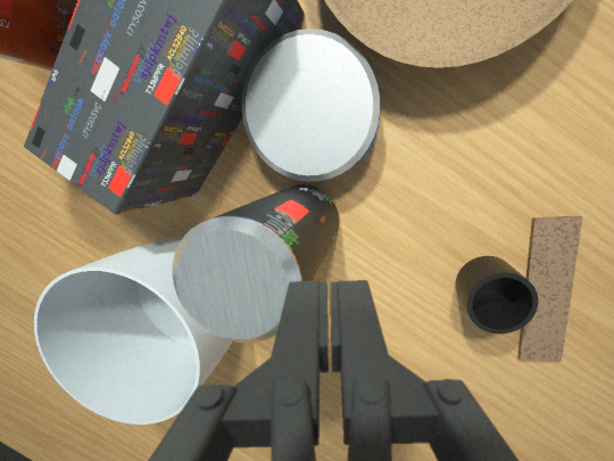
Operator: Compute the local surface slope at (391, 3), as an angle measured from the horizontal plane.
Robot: 30°
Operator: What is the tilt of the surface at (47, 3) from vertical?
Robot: 0°
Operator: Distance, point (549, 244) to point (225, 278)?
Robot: 21.8 cm
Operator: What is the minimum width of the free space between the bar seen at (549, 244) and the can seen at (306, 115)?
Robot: 12.2 cm
